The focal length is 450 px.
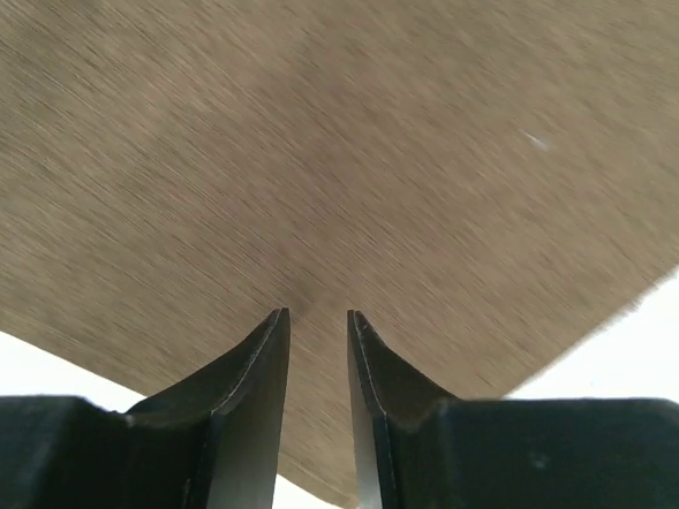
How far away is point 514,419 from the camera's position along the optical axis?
0.033 metres

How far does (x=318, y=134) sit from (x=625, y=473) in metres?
0.135

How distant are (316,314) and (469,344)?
0.224 ft

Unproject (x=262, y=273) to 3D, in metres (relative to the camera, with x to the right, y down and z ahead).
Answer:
(-0.029, 0.007, 0.170)

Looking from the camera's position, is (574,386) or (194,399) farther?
(574,386)

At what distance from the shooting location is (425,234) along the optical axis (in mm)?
169

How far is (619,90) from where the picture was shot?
0.153 meters

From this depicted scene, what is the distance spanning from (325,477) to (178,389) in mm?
165

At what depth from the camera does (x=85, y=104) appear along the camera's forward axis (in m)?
0.140

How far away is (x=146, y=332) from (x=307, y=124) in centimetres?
10.2

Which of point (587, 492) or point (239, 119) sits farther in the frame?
point (239, 119)

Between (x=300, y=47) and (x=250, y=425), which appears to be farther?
(x=300, y=47)

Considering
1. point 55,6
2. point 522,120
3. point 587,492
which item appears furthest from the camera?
point 522,120

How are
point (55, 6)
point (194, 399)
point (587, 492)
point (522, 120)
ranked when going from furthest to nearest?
point (522, 120)
point (55, 6)
point (194, 399)
point (587, 492)

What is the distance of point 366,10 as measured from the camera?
13.7 cm

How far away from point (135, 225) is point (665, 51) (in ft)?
0.616

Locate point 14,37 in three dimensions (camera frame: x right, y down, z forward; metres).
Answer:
(-0.095, -0.063, 0.131)

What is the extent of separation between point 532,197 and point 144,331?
15.7cm

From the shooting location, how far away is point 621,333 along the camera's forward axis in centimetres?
20.0

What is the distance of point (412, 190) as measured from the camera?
0.162 meters

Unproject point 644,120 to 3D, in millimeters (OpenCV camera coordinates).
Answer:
(107, -47, 158)

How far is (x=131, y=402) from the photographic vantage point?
0.626 feet

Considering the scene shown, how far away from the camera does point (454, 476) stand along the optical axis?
31mm
